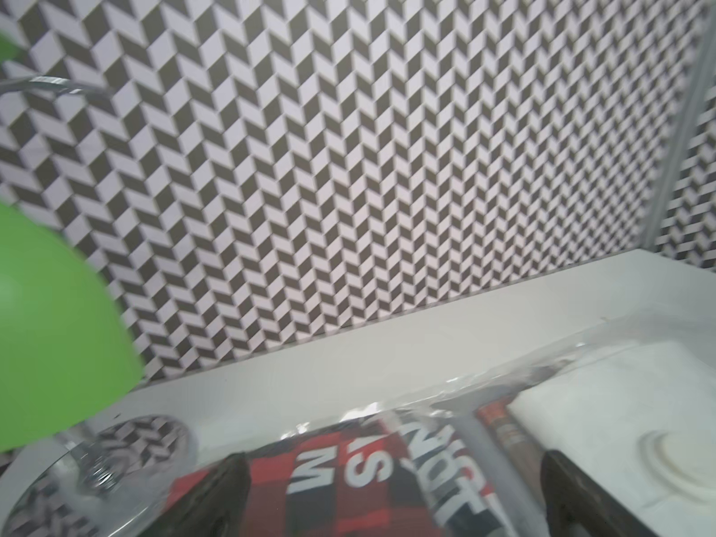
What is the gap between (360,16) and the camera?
37.4 cm

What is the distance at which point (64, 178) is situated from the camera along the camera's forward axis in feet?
1.123

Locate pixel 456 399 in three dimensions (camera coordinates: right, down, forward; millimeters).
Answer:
(118, 147, 359)

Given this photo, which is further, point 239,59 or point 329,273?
point 329,273

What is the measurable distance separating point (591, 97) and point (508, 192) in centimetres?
20.8

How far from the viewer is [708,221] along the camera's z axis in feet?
2.050

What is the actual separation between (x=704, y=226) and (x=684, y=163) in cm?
13.2

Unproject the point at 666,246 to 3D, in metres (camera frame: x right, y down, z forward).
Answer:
(0.720, -0.049, 0.695)

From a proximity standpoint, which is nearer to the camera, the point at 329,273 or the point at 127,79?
the point at 127,79

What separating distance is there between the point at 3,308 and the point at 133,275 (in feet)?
1.025

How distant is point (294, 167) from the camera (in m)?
0.424

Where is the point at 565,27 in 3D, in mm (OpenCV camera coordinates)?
(326, -355, 472)

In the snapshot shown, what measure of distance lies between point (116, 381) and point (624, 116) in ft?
2.751

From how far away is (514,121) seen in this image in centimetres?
51.0

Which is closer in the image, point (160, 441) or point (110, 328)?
point (110, 328)

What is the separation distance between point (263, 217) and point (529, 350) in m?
0.414

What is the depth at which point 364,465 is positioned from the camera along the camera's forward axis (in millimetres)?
238

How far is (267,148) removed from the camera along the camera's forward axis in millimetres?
403

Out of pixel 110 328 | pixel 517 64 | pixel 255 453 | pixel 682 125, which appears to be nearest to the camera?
pixel 110 328

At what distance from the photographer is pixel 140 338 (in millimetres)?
439

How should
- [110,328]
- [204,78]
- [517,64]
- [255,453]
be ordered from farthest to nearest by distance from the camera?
1. [517,64]
2. [204,78]
3. [255,453]
4. [110,328]

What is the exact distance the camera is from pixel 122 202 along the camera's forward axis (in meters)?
0.371

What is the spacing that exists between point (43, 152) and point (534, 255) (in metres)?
0.794
